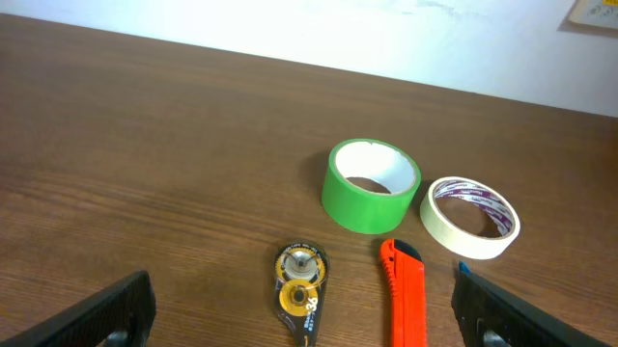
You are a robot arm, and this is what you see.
Query: Held up as a printed transparency and seen from its printed side, which side of the white tape roll @ [477, 247] would the green tape roll @ [368, 211] be on, right or left? Return JSON.
Result: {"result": "left"}
Query: If you stood where the camera is, facing the same way, which way, left or right, would you turn your head to look straight at the white tape roll @ [477, 247]? Return JSON.
Result: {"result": "right"}
